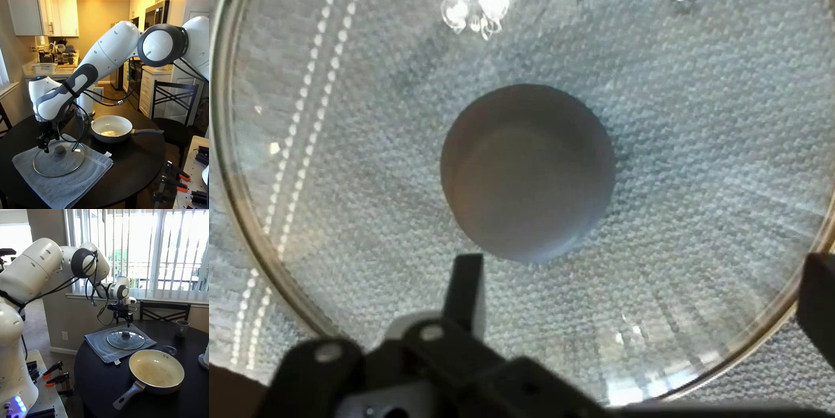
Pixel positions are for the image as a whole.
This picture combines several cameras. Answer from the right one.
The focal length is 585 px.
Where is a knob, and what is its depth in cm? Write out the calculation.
Pixel: (528, 171)
Edge pixels: (464, 232), (588, 107)
Size in the image = sqrt((588 - 464)^2 + (232 - 107)^2) = 176 px
True size: about 6.5 cm
Depth = focal length * true size / size in the image = 585 * 6.5 / 176 = 21.6 cm
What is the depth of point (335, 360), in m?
0.105
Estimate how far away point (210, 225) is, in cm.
27.0
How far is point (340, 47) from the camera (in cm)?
23.9
